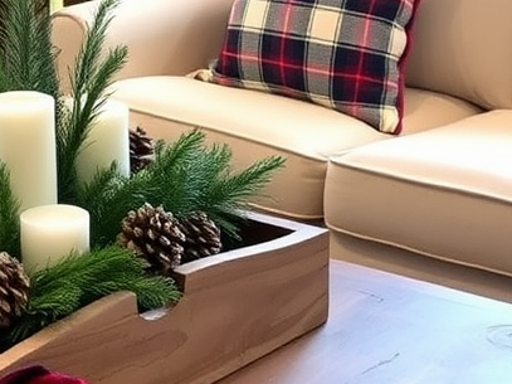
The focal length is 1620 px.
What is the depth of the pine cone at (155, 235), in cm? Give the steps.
Endpoints: (128, 213), (183, 259)
True span ≈ 9.1 cm
Apparent span = √((183 − 128)² + (259 − 213)²) = 72 px
Distance from the camera = focal length × true span / apparent span = 1620 × 9.1 / 72 = 204.8 cm
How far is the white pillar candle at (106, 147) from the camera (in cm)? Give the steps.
Endpoints: (117, 100), (80, 185)
True span ≈ 12.4 cm
Apparent span = √((117 − 80)² + (185 − 100)²) = 93 px
Distance from the camera = focal length × true span / apparent span = 1620 × 12.4 / 93 = 216.0 cm
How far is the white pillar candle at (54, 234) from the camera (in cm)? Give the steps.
Endpoints: (20, 239), (90, 239)
True span ≈ 8.6 cm
Apparent span = 90 − 20 = 70 px
Distance from the camera = focal length × true span / apparent span = 1620 × 8.6 / 70 = 199.0 cm
